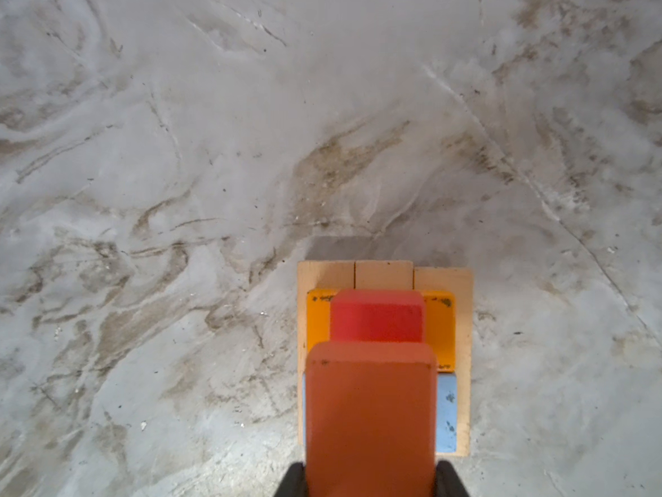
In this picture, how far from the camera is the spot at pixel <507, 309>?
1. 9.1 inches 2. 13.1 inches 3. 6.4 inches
3

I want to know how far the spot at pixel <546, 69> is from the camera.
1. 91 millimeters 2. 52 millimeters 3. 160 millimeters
3

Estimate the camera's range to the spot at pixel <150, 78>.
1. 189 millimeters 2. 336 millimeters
1

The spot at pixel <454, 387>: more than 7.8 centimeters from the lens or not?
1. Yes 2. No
1

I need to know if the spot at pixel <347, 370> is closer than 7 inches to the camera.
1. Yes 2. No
1

